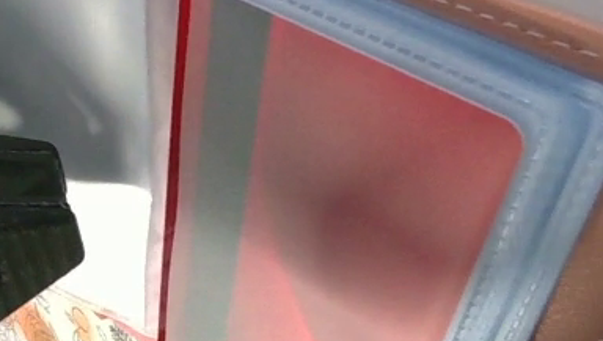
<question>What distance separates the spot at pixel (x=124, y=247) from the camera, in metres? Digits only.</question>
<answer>0.139</answer>
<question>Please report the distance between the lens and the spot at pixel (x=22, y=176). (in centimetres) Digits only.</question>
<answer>13.1</answer>
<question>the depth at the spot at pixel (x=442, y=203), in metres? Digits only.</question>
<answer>0.084</answer>
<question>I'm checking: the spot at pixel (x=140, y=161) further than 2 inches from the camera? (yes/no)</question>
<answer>Yes</answer>
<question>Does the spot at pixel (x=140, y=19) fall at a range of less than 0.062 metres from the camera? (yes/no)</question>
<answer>No</answer>
